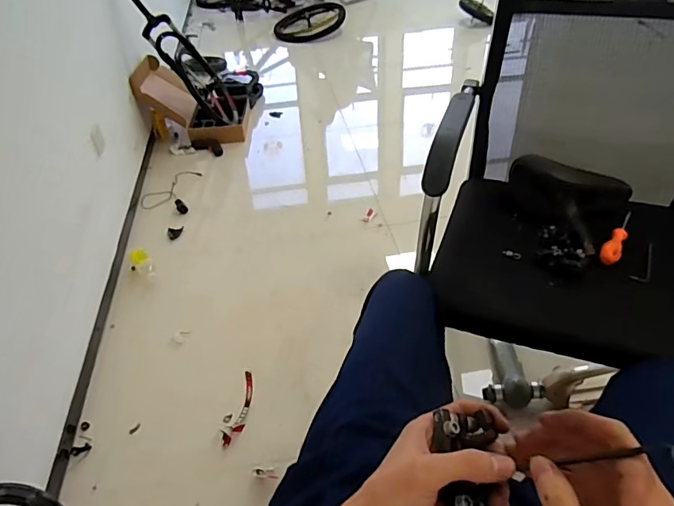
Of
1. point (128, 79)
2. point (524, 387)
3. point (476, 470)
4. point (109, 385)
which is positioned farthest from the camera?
point (128, 79)

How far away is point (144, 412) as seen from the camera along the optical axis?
3.864 feet

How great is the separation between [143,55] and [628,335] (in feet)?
7.301

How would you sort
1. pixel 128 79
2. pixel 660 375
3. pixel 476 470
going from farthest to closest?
1. pixel 128 79
2. pixel 660 375
3. pixel 476 470

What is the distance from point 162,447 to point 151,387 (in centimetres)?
17.6

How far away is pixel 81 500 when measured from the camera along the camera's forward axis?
3.315 ft

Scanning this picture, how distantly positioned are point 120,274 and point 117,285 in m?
0.049

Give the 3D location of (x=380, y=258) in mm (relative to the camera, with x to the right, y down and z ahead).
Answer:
(147, 20, 1652)

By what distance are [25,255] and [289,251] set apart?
81.7 centimetres

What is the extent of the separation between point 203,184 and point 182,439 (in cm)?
124.8

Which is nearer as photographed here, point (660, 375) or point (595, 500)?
point (595, 500)

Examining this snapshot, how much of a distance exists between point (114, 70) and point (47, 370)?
1246mm

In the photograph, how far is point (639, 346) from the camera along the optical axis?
728 mm

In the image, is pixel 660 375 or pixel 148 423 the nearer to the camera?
pixel 660 375

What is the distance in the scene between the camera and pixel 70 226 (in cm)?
135.9

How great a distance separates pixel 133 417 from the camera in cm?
116.9

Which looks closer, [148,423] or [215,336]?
[148,423]

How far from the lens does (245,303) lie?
4.980 ft

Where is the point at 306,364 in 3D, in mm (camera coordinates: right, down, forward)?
(-86, 312, 1363)

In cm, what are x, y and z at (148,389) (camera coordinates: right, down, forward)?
(-47.6, 34.4, 122.9)

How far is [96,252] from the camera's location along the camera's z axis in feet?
4.767

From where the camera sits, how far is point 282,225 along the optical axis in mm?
1780

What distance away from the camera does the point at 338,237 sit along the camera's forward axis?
68.28 inches
